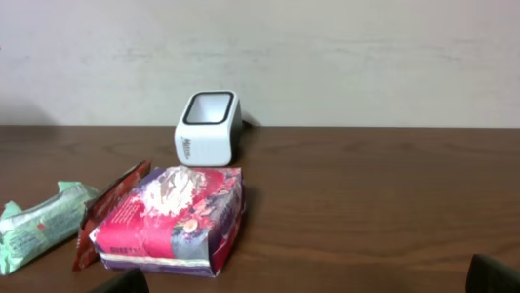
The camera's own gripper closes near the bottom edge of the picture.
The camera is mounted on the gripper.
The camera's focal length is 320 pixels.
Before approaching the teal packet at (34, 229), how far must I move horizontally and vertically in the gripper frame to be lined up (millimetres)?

281 left and 118 down

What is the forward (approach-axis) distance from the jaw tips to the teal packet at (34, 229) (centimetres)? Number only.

20.3

